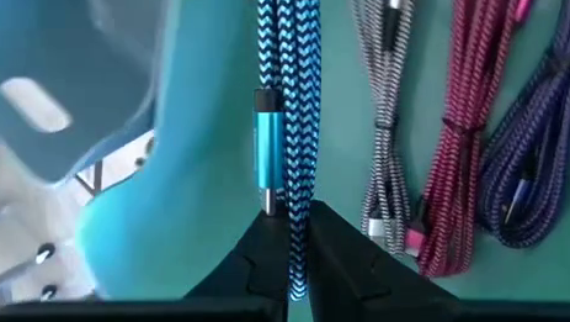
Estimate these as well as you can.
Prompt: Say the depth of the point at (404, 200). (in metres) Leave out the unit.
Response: 0.191

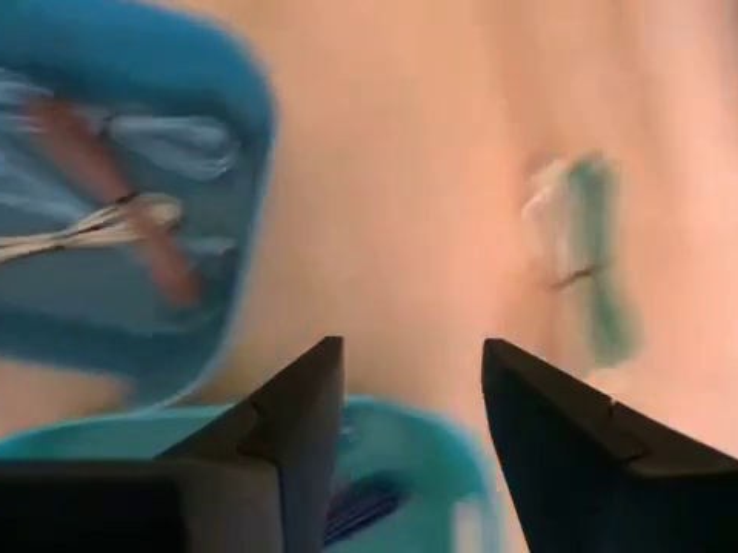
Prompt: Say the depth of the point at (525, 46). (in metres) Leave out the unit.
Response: 0.383

